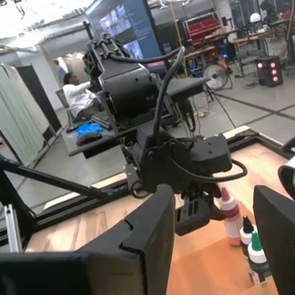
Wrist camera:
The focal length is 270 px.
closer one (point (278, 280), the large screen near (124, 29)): point (278, 280)
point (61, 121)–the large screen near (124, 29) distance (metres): 4.46
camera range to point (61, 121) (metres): 5.50
